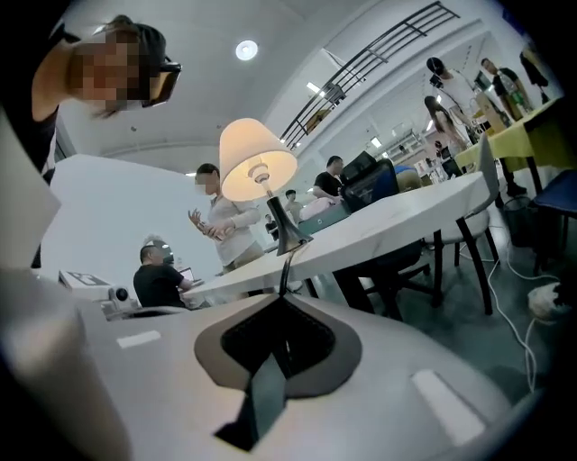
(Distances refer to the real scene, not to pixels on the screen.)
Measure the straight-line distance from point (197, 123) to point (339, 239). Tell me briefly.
Going straight from point (197, 123) to point (339, 239) covers 5.69m.
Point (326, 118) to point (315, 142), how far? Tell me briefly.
The estimated distance from point (315, 142) to point (326, 118) is 0.63m.
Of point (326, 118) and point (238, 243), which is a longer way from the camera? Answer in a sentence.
Of the two, point (326, 118) and point (238, 243), the farther is point (326, 118).
